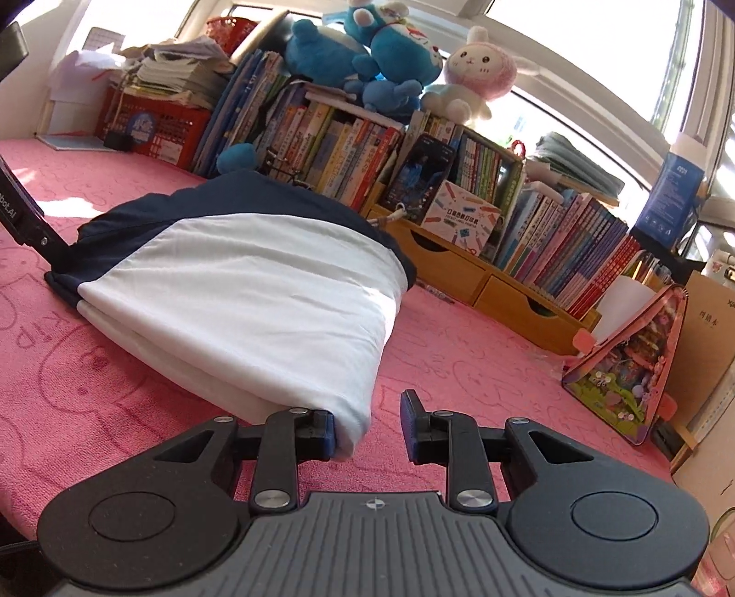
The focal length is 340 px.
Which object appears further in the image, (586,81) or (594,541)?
(586,81)

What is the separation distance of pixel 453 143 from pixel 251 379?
610 mm

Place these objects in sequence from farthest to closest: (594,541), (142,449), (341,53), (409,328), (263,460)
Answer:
(341,53) > (409,328) > (142,449) > (263,460) > (594,541)

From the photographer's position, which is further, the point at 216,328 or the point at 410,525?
the point at 216,328

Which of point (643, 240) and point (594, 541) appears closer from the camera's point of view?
point (594, 541)

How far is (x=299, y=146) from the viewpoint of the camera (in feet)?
1.922

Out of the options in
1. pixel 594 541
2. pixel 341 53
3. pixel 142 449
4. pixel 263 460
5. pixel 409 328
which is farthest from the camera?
pixel 341 53

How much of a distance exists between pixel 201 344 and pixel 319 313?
0.207 feet

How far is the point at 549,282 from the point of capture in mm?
606

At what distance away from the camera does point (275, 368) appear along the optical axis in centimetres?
12.6

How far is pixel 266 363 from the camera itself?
0.416 feet

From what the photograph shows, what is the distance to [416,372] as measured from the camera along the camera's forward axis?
307 millimetres

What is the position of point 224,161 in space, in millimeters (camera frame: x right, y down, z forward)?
(-271, -279, 532)

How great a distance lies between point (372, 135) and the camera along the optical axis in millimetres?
568

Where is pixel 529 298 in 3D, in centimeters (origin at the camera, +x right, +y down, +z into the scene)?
(27.9, -3.4, 58.3)

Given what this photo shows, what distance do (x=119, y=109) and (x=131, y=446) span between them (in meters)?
0.796

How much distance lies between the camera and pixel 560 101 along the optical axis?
60.2 centimetres

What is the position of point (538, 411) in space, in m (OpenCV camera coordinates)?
(0.187, 0.108, 0.355)

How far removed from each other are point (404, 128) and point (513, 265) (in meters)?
0.319

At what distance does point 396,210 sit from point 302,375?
0.487 m

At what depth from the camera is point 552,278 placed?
602 mm

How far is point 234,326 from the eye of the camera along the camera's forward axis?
0.143 m

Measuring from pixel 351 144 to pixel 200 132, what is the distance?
0.993 feet
